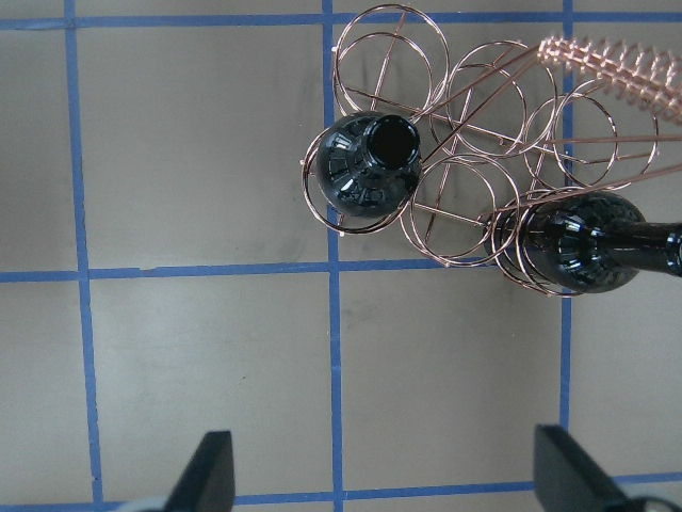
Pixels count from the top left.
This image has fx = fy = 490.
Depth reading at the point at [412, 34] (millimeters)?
475 millimeters
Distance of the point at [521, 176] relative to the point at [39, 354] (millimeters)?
508 millimeters
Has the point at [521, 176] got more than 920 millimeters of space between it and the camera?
no
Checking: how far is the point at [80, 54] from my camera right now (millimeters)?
463 millimeters
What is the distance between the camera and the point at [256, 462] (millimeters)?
503 millimeters
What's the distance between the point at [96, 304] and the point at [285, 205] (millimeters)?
209 millimeters
